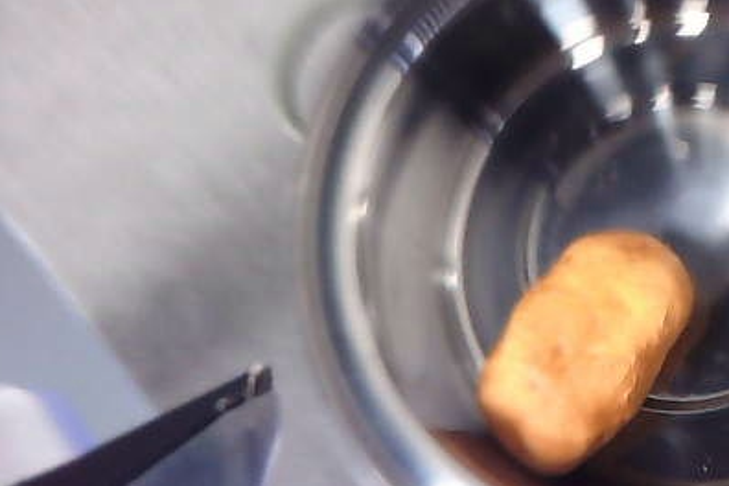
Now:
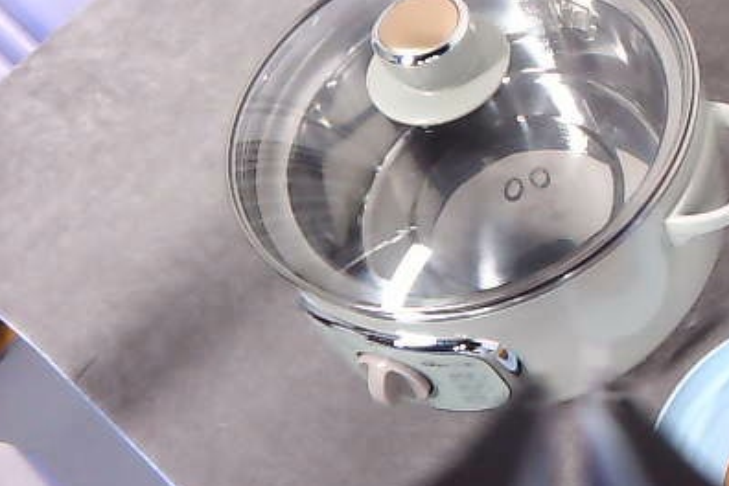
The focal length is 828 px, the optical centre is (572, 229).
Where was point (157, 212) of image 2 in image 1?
[185, 105]
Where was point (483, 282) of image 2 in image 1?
hidden
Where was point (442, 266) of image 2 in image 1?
hidden
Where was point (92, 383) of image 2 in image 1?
[120, 340]
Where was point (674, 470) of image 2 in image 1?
on the gripper
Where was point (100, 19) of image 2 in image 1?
out of view
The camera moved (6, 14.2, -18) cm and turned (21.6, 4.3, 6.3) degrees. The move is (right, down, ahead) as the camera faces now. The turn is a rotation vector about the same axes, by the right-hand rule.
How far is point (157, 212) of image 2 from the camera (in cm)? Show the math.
Same point in image 1: (185, 105)
Lens distortion: small
Corrected for the turn = (185, 105) rotated by (-21.6, -4.3, -6.3) degrees = (100, 473)
Shift in y = 473 - 212 = 261 px
Pixels from centre = 473 - 229 = 244 px
Depth = (focal length · move down - pixels from centre · move ahead) / shift = (828 · 14.2 - 244 · (-18)) / 261 = (11757.6 - (-4392)) / 261 = 16149.6 / 261 = 61.9 cm
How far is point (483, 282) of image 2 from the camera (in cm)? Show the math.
Same point in image 1: hidden, so can't triangulate
Depth ≈ 48.8 cm
